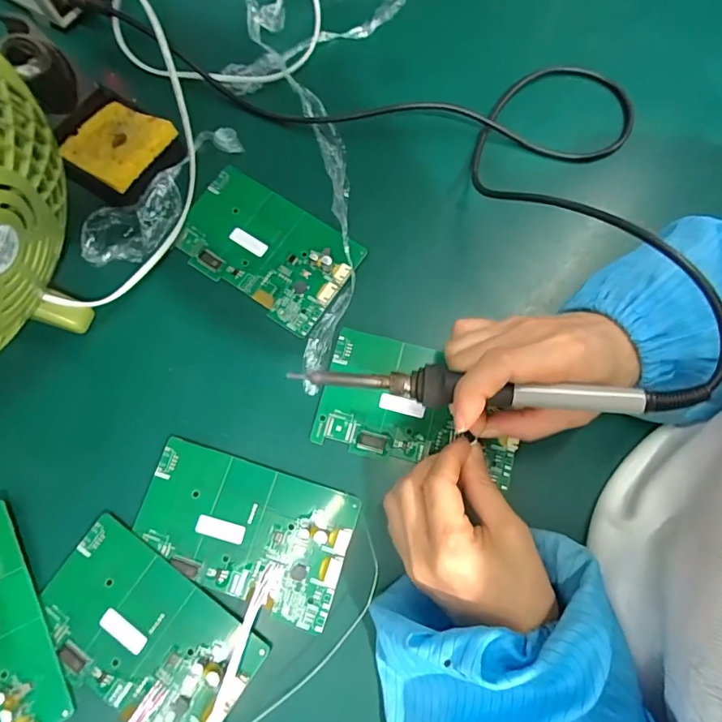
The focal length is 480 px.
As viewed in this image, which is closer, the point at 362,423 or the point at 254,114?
the point at 362,423

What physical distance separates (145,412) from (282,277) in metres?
0.13

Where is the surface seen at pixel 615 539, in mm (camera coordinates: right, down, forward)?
(150, 105, 284)

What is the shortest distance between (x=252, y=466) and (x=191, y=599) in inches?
3.35

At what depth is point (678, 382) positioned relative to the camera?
0.905ft

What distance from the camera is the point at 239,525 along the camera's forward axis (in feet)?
0.99

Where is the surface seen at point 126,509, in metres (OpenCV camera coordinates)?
(-0.148, 0.094, 0.305)

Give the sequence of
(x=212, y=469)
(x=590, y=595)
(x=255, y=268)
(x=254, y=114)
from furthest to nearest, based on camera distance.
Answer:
(x=254, y=114), (x=255, y=268), (x=212, y=469), (x=590, y=595)

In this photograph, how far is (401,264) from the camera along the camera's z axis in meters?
0.36

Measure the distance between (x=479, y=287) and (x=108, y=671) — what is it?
13.34 inches

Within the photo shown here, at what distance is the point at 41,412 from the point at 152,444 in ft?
0.28

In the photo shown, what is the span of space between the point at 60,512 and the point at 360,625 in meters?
0.20

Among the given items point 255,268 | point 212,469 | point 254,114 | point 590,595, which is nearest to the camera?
point 590,595

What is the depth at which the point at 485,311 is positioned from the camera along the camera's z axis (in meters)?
0.35

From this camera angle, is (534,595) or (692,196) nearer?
(534,595)

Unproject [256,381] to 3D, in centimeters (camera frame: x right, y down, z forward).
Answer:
(-7.2, 1.4, 33.2)

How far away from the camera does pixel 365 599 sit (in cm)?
29.1

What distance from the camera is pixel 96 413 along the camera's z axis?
0.33 metres

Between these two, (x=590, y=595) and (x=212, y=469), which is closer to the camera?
(x=590, y=595)

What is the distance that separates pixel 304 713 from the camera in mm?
271

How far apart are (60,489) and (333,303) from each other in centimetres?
21.7

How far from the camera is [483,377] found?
0.768ft

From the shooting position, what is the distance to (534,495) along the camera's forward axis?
13.20 inches
